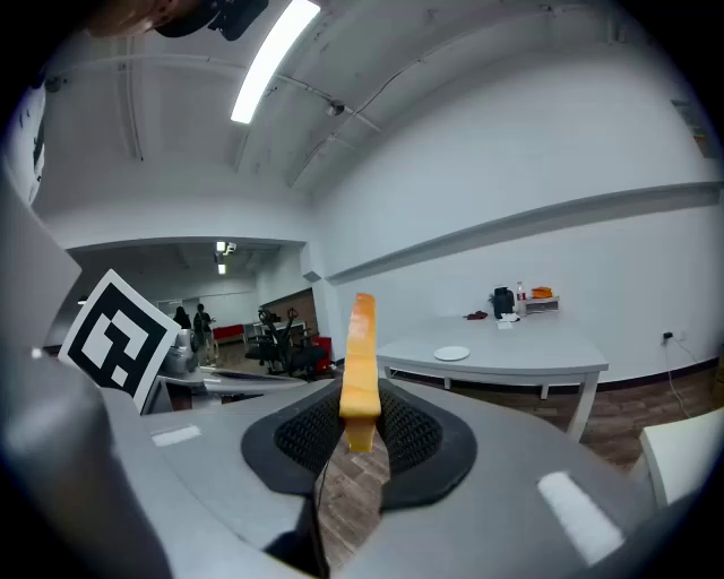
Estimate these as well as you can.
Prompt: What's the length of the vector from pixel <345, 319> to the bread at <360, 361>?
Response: roughly 248 centimetres

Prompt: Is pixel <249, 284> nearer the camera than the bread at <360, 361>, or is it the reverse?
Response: the bread at <360, 361>

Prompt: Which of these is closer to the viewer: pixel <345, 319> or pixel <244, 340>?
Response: pixel <345, 319>

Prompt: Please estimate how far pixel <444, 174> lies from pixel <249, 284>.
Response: roughly 653 centimetres

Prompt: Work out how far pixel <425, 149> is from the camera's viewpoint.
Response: roughly 127 centimetres

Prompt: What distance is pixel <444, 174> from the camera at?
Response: roughly 121 centimetres

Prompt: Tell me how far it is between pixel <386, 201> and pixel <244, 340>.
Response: roughly 631 centimetres

